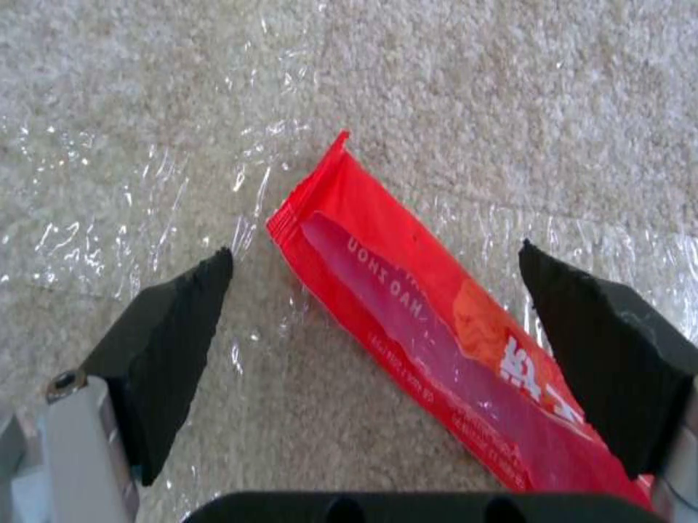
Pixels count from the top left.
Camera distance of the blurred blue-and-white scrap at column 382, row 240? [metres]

not found

Find the red wrapper. Give the pixel, then the depth in metres.

column 437, row 341, 0.110 m

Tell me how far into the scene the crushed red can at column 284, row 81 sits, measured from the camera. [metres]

crushed red can not found

